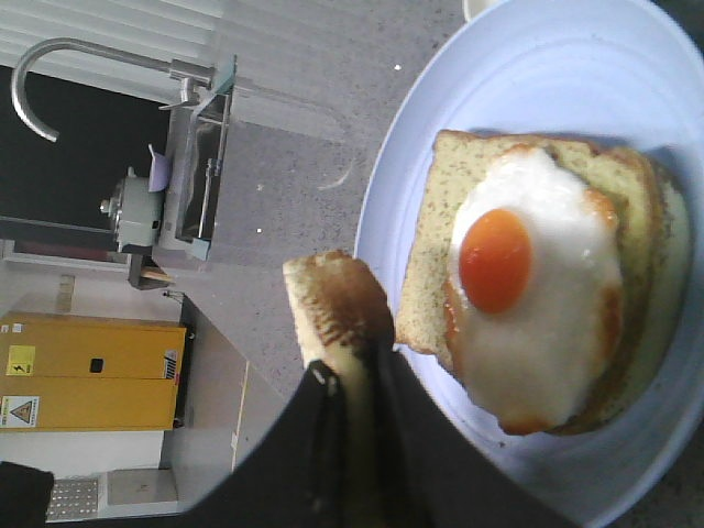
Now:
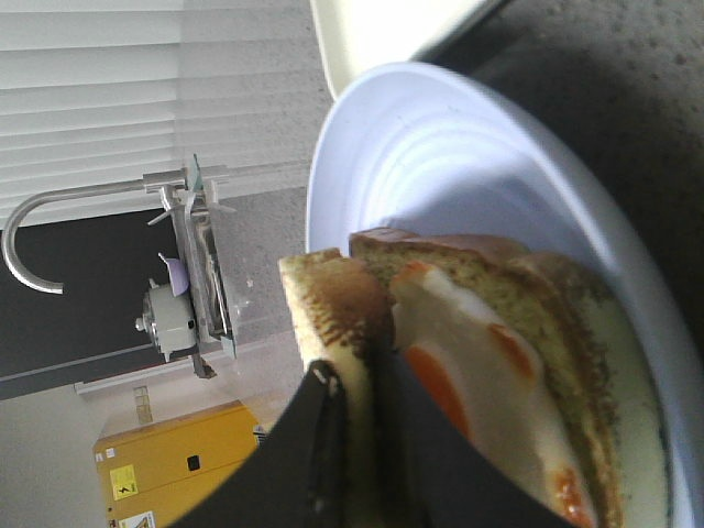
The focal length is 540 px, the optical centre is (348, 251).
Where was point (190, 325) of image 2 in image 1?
[155, 225]
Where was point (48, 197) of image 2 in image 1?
[75, 44]
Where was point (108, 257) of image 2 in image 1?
[95, 132]
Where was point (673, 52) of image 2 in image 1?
out of view
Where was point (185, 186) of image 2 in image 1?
[208, 85]
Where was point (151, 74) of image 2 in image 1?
out of view
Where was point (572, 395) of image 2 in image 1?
[637, 244]
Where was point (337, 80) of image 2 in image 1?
[475, 5]
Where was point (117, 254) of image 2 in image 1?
[104, 132]
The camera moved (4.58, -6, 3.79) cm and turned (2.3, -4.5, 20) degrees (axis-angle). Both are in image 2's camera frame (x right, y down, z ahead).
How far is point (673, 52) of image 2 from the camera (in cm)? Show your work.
Match in image 1: out of view, so can't triangulate
Depth ≈ 10.8 cm
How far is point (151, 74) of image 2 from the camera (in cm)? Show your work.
Match in image 1: out of view, so can't triangulate
Depth ≈ 95.2 cm
